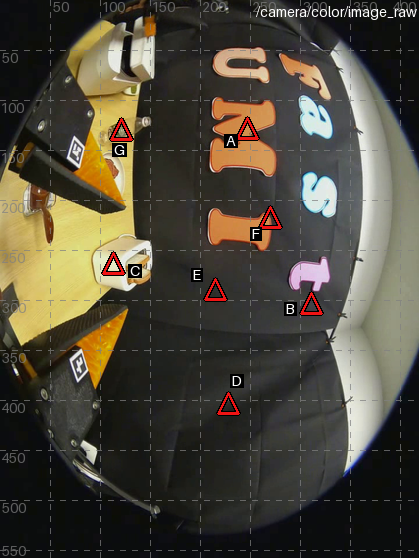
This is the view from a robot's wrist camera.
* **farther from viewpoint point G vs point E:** point E
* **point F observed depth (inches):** 28.8
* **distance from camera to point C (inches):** 18.0
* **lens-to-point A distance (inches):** 22.1
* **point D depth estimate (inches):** 26.7
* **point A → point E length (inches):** 30.3
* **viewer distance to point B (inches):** 35.6
